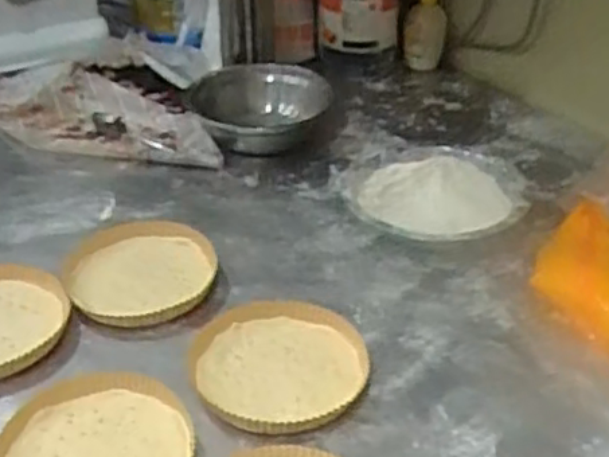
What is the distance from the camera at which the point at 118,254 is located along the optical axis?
0.882 m

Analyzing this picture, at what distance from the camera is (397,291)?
0.815 meters

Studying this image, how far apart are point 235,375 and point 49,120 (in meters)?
0.581

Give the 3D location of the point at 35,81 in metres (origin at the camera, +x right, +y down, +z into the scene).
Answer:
(-0.397, -0.218, 1.209)

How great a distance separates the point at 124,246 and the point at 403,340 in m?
0.323

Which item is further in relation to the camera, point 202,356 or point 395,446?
point 202,356

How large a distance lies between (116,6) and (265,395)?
39.73 inches

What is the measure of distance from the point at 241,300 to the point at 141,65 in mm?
505

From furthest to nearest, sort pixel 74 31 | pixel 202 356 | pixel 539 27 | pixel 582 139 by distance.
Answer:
1. pixel 74 31
2. pixel 539 27
3. pixel 582 139
4. pixel 202 356

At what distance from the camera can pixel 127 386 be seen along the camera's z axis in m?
0.685

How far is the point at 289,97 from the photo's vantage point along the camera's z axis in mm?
1128

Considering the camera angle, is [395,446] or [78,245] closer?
[395,446]

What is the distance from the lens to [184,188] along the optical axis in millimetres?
980

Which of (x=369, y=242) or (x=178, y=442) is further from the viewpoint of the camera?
(x=369, y=242)

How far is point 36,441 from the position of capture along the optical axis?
651mm

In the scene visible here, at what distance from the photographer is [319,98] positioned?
1.124 m

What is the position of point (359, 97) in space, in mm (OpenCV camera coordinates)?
(76, -180, 1140)

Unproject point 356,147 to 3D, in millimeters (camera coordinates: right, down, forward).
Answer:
(68, -106, 1077)

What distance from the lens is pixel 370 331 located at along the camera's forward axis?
770 mm

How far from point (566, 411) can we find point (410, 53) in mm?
655

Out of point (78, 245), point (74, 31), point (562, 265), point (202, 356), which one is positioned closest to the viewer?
point (202, 356)

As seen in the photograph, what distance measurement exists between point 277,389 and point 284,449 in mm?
77

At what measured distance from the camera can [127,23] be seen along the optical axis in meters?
1.487
